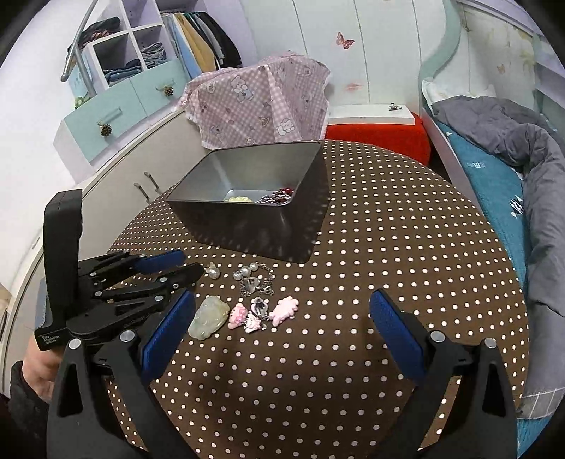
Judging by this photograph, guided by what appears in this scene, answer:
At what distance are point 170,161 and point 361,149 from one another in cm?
87.4

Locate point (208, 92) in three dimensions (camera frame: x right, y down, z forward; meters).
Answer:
(-0.346, -0.659, 0.853)

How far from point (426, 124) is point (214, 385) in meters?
1.574

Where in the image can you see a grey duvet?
(512,141)

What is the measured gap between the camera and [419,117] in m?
1.144

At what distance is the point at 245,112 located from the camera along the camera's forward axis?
89.0 cm

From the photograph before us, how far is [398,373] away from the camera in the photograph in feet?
0.349

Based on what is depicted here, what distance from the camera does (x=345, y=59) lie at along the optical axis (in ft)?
3.562

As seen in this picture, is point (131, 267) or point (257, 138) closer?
point (131, 267)

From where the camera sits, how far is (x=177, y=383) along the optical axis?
133 mm

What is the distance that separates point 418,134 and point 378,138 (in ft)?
0.840

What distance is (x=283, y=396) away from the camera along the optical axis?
11.7 cm

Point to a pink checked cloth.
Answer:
(261, 102)

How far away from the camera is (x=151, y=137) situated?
0.754m

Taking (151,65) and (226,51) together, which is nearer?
(151,65)

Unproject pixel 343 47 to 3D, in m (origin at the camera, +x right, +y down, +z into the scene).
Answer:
(0.410, -1.207, 1.022)

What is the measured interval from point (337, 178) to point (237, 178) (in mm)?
126

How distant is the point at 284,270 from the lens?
190 mm

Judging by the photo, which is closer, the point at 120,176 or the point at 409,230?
the point at 409,230

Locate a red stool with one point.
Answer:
(381, 139)

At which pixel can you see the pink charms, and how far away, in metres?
(284, 310), 0.155 metres
